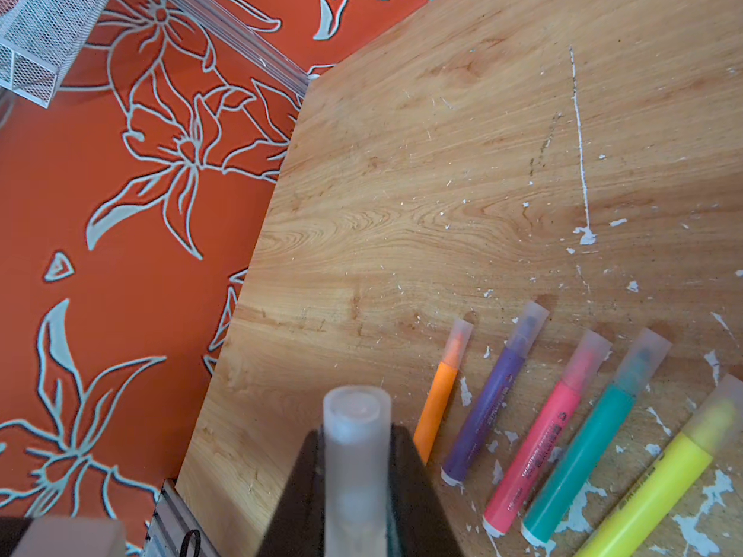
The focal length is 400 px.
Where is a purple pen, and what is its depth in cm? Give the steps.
Pixel: (480, 423)
Edge pixels: (447, 483), (541, 306)
Apparent size = sqrt((541 - 447)^2 + (483 - 306)^2) = 200 px
Physical size ≈ 13.3 cm
Distance = focal length * physical size / apparent size = 400 * 13.3 / 200 = 26.6 cm
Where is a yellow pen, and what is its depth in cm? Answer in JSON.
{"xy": [733, 401], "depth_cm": 18.9}
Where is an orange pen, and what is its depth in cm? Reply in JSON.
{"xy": [460, 334], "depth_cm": 31.9}
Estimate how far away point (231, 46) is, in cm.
78.5
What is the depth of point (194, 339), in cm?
68.5
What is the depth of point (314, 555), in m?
0.06
